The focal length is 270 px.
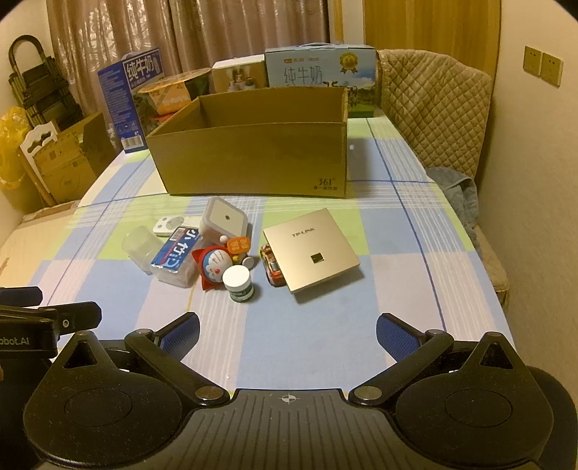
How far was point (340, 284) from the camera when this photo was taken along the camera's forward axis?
0.31 m

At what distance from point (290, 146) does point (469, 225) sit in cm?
71.9

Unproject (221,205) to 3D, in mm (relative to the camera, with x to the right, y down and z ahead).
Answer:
(-92, -61, 361)

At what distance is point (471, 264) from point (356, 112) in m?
0.51

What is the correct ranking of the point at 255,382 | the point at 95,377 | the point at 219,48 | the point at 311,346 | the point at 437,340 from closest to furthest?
the point at 95,377 → the point at 437,340 → the point at 255,382 → the point at 311,346 → the point at 219,48

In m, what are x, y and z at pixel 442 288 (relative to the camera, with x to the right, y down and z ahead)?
(0.186, 0.046, 0.288)

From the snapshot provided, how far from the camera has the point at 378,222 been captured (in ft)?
1.24

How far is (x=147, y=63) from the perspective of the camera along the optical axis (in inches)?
22.25

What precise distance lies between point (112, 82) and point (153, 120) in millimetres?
170

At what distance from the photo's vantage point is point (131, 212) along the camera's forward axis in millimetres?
461

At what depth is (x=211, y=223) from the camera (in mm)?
330

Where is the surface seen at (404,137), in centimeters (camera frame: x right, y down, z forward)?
(36.1, -35.0, 73.5)

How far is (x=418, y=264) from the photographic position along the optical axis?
0.32 metres

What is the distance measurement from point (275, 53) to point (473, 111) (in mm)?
645

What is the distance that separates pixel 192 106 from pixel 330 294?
0.48 meters

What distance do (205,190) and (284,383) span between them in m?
0.35

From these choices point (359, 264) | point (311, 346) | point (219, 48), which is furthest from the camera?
point (219, 48)

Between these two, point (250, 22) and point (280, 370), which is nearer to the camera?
point (280, 370)

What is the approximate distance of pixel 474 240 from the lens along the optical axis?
0.68 meters

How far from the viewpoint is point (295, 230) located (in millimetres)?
320

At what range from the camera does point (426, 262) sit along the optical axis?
319 millimetres

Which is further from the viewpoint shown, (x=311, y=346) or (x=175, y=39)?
(x=175, y=39)

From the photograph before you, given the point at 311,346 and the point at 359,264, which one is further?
the point at 359,264
